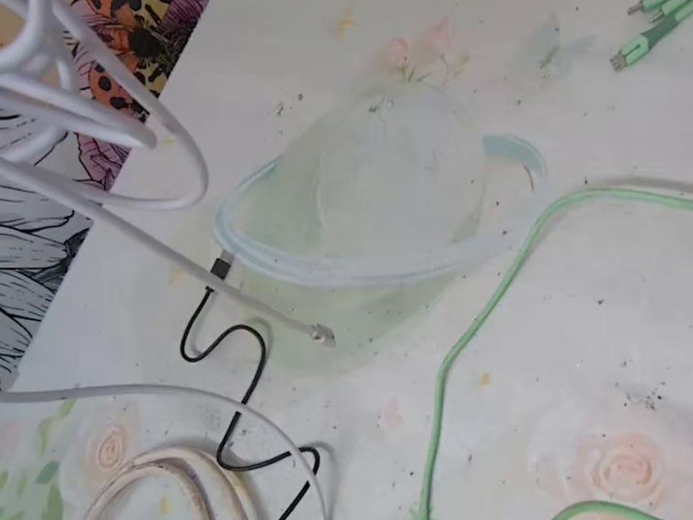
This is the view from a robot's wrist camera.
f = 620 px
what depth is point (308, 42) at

53.6 cm

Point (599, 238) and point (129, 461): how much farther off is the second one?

17.9 cm

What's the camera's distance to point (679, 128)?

29.3 cm

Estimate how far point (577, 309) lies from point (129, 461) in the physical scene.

34.0 cm

